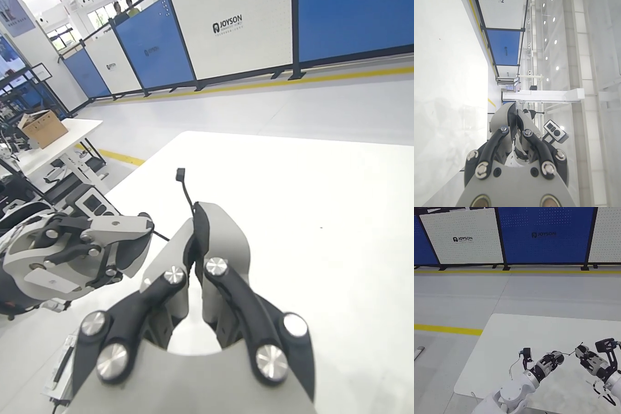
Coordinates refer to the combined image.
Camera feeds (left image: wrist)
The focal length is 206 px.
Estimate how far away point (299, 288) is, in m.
0.275
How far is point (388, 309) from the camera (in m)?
0.231
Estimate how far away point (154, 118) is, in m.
2.772
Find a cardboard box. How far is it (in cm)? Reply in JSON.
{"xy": [42, 123], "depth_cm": 136.2}
